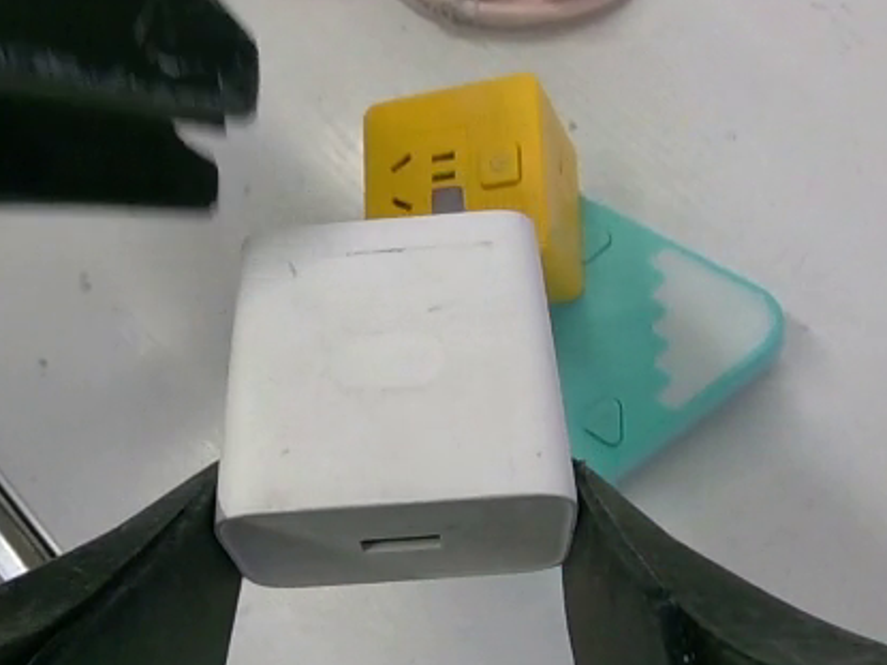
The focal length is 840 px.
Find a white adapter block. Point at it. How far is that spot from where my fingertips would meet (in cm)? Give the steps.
Where the fingertips would meet: pixel (401, 481), depth ≈ 14.9 cm
White adapter block: pixel (398, 450), depth ≈ 12.3 cm
Ahead = object depth - fingertip depth = 12.3 - 14.9 = -2.6 cm
Right of the fingertips ≈ 0.0 cm
Down from the fingertips ≈ -0.8 cm
Distance = √(ahead² + right² + down²) = √((-2.6)² + 0.0² + (-0.8)²) = 2.7 cm
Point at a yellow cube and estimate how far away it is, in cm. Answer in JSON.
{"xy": [473, 146], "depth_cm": 25.9}
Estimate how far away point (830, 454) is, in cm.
31.5
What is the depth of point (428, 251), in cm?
14.2
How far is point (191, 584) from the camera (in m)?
0.111
